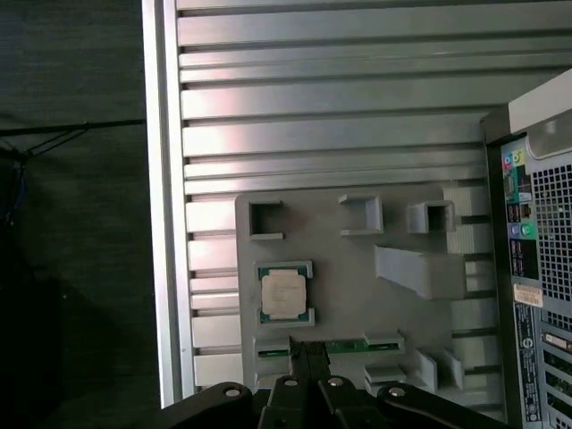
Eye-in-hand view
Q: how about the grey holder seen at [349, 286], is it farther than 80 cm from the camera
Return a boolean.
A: false
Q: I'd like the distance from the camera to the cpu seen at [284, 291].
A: around 35 cm
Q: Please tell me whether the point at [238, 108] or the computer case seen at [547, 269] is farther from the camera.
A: the point at [238, 108]
